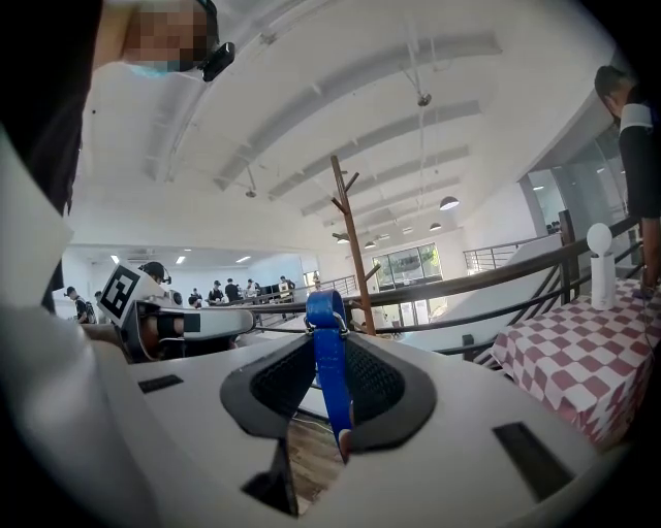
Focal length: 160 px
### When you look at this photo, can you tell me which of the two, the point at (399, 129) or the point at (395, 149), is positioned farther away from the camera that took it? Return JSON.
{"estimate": "point at (395, 149)"}

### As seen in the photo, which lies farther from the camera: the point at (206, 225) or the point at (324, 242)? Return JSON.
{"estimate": "point at (324, 242)"}

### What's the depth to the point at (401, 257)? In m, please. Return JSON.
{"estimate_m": 6.54}

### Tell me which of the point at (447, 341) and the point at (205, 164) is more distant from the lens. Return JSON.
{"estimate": "point at (205, 164)"}

